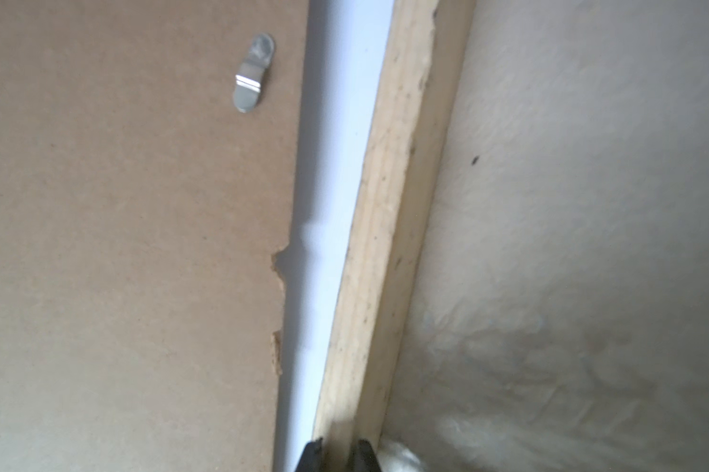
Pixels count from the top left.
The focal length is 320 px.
What's the offset between my fingertips and the shiny metal clip, per axis of my own frame in centimetres? Digits only. Count right and up and forward as positive. (-2.5, 9.7, 5.7)
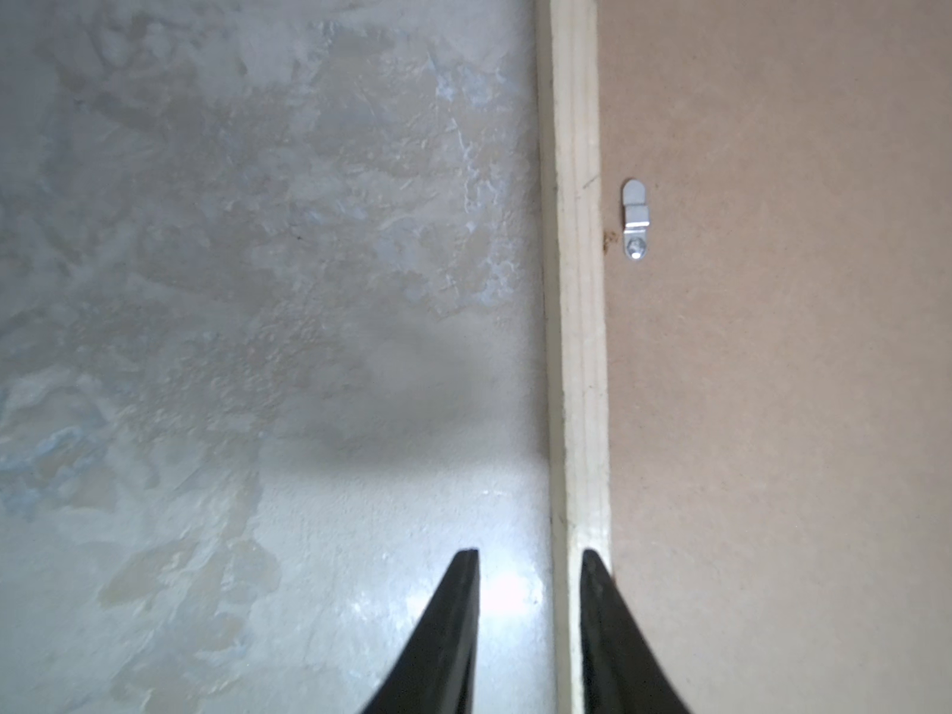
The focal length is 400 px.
What's the offset between my fingertips and the board located at (844, 370), per axis of my own frame in centimetres? Digits only. Use signs: + is right and up and forward. (12.3, 1.2, 6.9)
